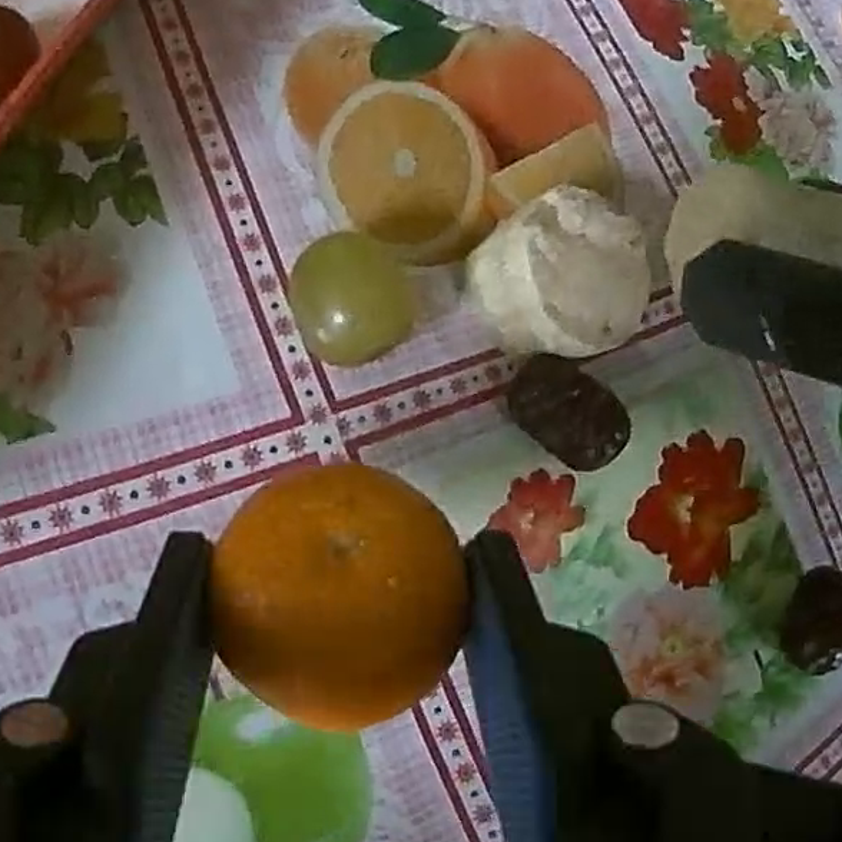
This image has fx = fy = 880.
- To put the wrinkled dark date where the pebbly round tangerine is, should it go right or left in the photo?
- Left
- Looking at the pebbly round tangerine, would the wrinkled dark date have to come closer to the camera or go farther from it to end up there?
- Closer
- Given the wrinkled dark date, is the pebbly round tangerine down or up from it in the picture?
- Down
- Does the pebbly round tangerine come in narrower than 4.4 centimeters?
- Yep
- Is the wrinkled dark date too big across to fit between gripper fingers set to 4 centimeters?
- Nope
